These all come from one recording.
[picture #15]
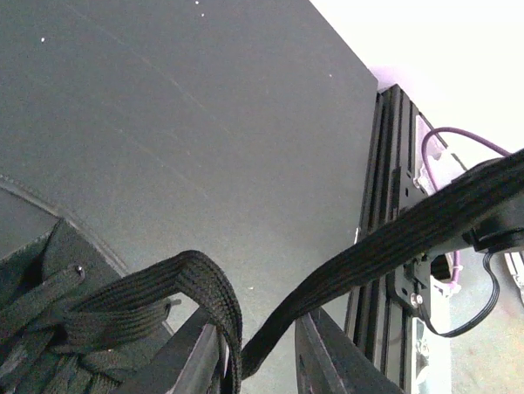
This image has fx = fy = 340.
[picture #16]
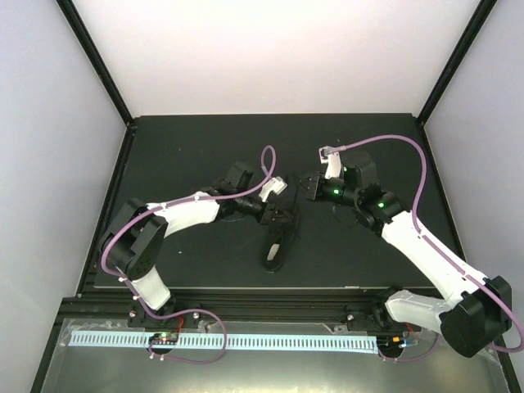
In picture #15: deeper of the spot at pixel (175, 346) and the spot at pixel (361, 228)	The spot at pixel (361, 228).
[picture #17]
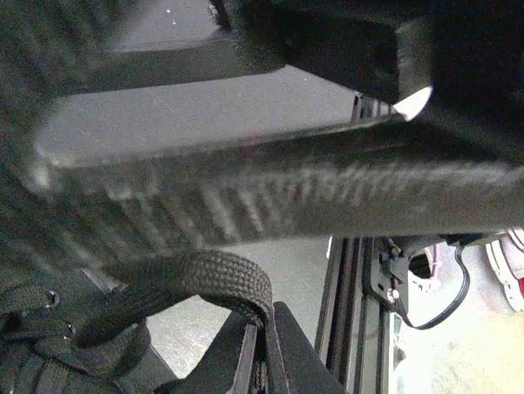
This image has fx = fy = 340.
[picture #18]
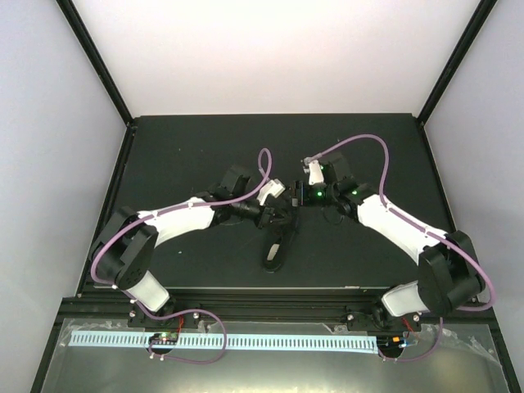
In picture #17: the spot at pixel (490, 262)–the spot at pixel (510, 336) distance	0.13 meters.
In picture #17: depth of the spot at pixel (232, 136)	0.32 meters.
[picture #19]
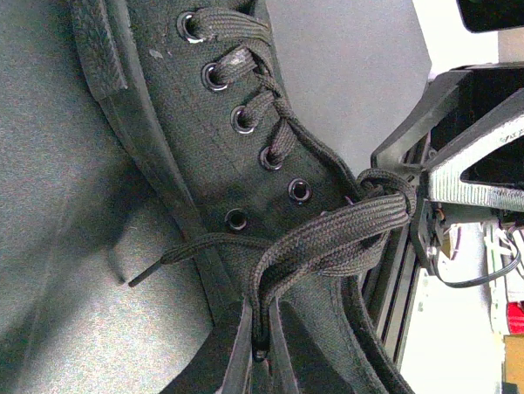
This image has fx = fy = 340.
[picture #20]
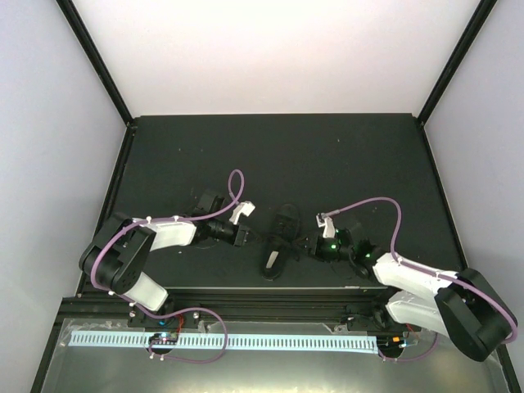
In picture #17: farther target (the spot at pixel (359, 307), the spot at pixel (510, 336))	The spot at pixel (510, 336).
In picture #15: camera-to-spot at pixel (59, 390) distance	0.12 meters.
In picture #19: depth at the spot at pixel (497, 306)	0.63 meters.
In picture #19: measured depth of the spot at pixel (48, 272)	0.11 meters.
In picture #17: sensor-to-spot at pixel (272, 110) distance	0.39 meters.
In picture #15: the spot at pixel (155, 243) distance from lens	0.21 meters.
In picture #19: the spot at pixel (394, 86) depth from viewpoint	0.40 meters.
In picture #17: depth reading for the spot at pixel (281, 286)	0.29 meters.
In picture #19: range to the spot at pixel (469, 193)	0.15 meters.
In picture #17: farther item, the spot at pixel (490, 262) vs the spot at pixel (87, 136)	The spot at pixel (490, 262).
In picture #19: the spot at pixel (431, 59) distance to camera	0.60 meters.
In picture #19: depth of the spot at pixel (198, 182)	0.11 meters.
